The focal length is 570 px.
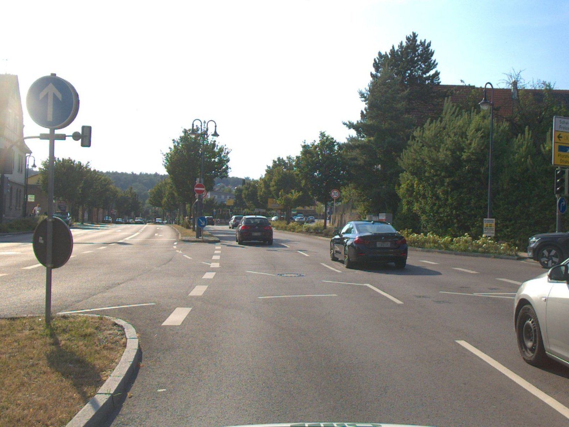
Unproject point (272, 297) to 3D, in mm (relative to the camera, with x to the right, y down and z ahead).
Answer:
(-222, 1482, 10689)

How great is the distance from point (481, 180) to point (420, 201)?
5.04 metres

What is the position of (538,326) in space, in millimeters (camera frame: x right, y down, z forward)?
(2675, 1133, 5963)

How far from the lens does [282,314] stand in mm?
8837

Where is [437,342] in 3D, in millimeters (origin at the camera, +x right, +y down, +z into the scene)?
(1905, 1527, 7076)

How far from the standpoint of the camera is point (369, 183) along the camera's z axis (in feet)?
132

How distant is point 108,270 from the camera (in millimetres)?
15324

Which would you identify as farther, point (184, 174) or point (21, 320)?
point (184, 174)

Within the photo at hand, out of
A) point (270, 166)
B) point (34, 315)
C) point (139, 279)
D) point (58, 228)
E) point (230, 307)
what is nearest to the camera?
point (34, 315)

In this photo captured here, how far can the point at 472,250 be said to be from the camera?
2370 cm

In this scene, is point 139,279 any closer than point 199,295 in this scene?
No

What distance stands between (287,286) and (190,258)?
7.86m

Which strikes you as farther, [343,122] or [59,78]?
[343,122]

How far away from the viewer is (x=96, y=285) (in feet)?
39.6

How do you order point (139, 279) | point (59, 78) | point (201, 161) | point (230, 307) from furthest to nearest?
point (201, 161) > point (139, 279) > point (230, 307) > point (59, 78)

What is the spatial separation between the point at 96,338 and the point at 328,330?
292cm

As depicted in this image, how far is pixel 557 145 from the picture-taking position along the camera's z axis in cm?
2145

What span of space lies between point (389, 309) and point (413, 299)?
4.25 feet

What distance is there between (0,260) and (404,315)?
1424 cm

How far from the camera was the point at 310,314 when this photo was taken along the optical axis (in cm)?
895

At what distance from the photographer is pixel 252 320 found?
27.3 ft

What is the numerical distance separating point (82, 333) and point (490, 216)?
67.6 feet

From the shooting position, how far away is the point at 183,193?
53476 mm
